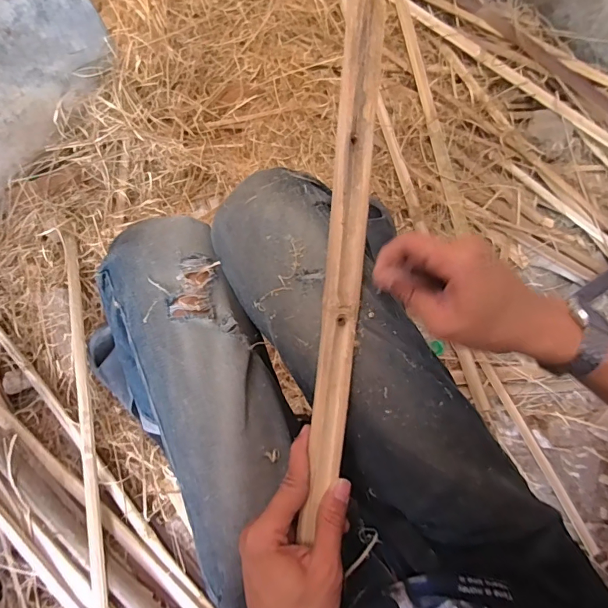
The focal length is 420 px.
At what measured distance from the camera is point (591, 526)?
817mm

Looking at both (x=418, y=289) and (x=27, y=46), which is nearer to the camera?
(x=418, y=289)

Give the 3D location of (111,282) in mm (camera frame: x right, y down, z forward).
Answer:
(-189, -26, 401)

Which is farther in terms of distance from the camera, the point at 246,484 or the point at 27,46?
the point at 27,46

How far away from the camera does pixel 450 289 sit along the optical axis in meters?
0.326

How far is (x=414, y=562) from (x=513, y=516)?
0.099m

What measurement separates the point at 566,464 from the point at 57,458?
0.923m

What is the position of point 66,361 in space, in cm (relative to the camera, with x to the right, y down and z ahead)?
(-45.6, 9.9, 80.8)

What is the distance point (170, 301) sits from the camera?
37.5cm

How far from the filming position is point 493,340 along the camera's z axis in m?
0.325

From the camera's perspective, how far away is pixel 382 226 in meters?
0.814

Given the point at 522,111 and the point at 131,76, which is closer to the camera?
the point at 131,76

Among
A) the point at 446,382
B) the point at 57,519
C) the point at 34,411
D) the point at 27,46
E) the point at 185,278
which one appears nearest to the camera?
the point at 185,278

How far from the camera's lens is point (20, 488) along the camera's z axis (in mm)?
745

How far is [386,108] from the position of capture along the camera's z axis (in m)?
0.835

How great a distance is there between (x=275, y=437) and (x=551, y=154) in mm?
821

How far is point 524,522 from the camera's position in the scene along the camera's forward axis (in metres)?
0.428

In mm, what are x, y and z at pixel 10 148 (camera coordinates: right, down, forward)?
(-567, -307, 749)

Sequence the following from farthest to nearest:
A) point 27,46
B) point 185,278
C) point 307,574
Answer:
point 27,46 → point 185,278 → point 307,574

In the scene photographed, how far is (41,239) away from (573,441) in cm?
107.8

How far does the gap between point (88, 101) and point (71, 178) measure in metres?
0.160

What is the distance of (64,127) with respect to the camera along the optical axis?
0.799 meters

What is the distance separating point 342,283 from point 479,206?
24.47 inches
